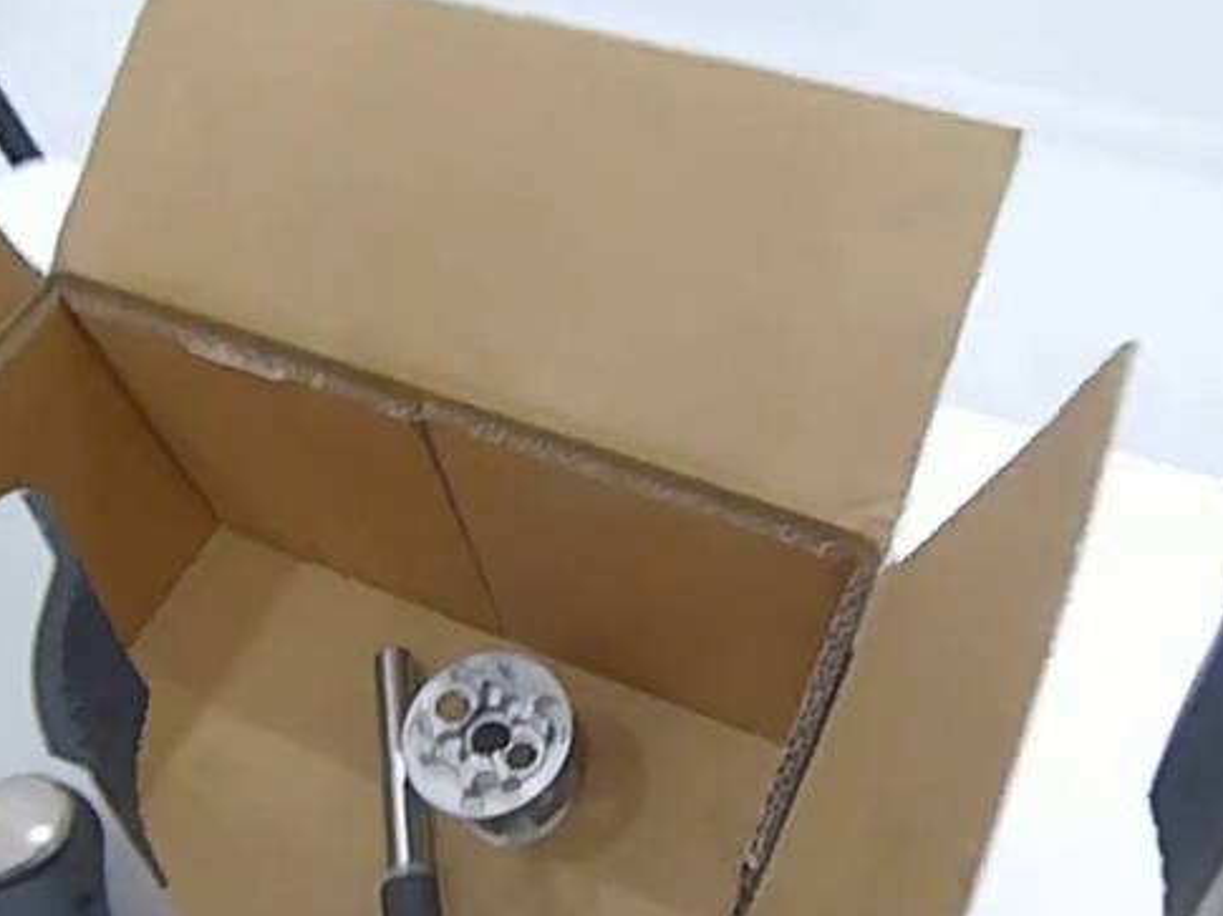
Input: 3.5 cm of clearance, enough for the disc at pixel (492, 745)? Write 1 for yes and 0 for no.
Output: 0
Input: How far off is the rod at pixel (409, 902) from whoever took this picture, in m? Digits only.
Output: 0.416
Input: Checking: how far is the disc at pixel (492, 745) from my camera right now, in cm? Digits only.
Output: 43.7
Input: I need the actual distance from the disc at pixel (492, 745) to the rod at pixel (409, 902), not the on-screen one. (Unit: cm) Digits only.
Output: 5.5
